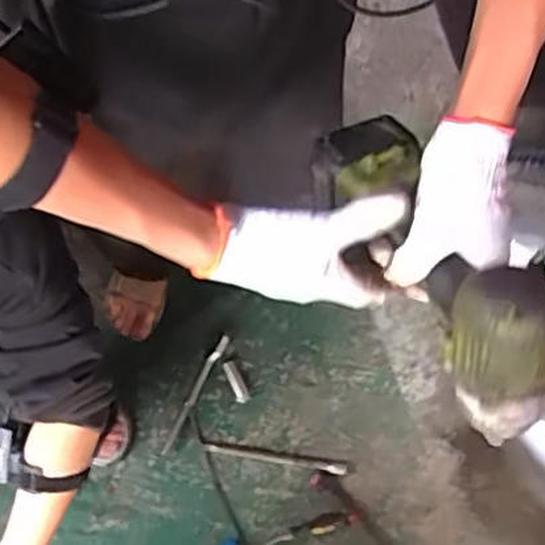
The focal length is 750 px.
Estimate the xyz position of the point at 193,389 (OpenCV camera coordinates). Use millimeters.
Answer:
(-140, 207, 1306)

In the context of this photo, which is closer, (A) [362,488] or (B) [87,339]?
(B) [87,339]

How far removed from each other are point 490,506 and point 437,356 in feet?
0.874

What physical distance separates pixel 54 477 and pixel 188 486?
491 millimetres

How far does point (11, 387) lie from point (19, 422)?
88 mm

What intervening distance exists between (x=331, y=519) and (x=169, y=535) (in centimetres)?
27.6

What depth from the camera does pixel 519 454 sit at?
1.264 meters

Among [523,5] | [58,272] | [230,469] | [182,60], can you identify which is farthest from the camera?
[230,469]

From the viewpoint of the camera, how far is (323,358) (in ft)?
4.486

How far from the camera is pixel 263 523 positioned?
1.282 m

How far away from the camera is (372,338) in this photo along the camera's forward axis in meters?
1.383

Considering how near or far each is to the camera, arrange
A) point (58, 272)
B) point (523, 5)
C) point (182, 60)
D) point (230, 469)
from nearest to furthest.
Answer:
point (523, 5), point (182, 60), point (58, 272), point (230, 469)

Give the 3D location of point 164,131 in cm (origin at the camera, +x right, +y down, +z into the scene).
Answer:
(-9.5, -12.3, 64.7)

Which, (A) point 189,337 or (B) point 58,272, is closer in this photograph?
(B) point 58,272

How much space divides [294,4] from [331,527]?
958 mm

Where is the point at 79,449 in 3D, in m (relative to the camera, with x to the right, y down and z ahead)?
(-0.216, 0.199, 0.819)

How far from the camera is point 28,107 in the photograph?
40.5 centimetres

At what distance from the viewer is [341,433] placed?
4.405 feet

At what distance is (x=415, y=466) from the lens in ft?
4.378

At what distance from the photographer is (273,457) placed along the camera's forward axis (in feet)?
4.325

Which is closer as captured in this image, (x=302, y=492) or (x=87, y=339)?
(x=87, y=339)

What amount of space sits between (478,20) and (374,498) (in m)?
0.993

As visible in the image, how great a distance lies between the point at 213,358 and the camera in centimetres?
133.0
